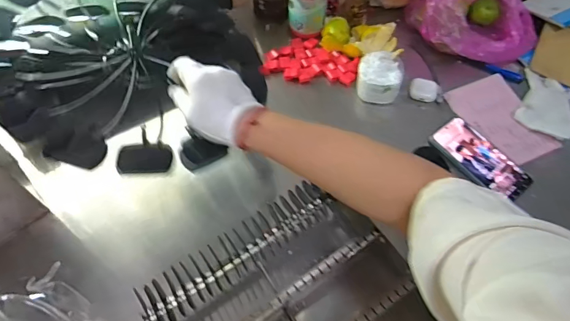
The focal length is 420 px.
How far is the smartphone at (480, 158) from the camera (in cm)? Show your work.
Edges: (438, 129), (518, 198)
Actual size parallel to the image plane ≈ 17.4 cm
Apparent size = √((518 − 438)² + (198 − 129)²) = 106 px
Distance from the camera = focal length × actual size / apparent size = 420 × 17.4 / 106 = 68.9 cm
